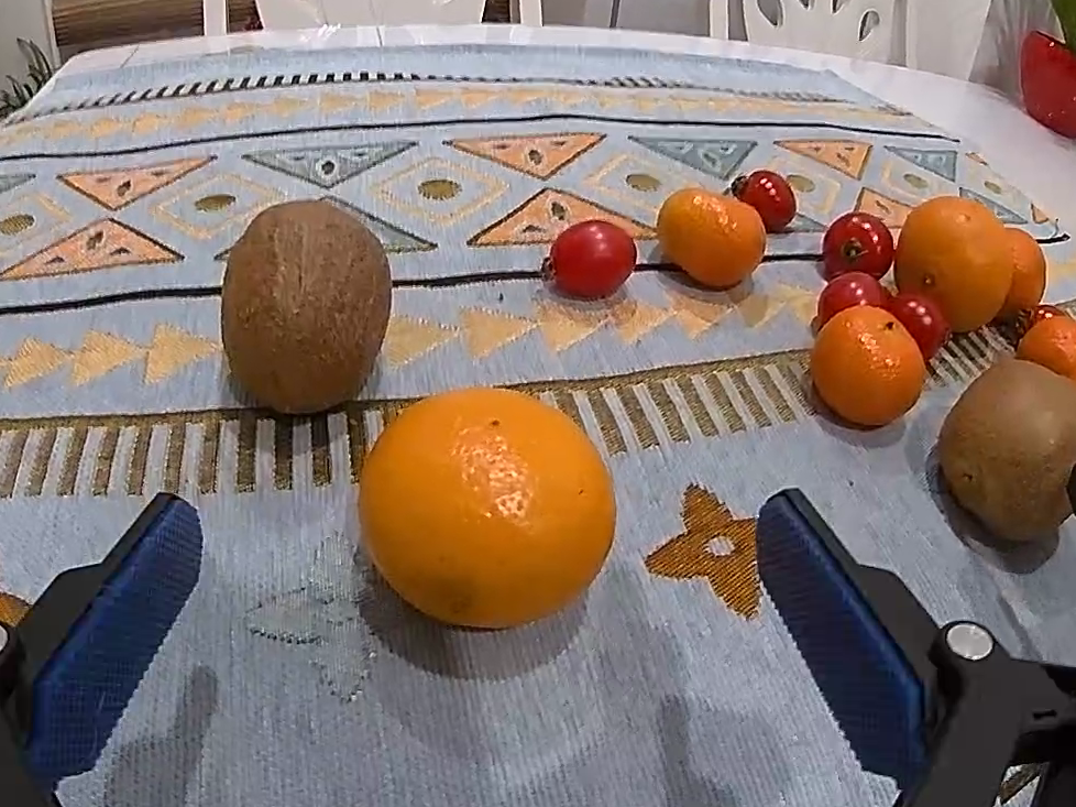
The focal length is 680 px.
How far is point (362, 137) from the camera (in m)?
0.336
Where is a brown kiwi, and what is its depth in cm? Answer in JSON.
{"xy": [306, 309], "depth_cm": 17.0}
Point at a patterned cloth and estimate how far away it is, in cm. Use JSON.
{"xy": [430, 761], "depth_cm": 11.9}
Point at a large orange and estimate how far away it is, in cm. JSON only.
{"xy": [487, 508], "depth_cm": 12.5}
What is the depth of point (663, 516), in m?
0.176
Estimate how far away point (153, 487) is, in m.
0.167
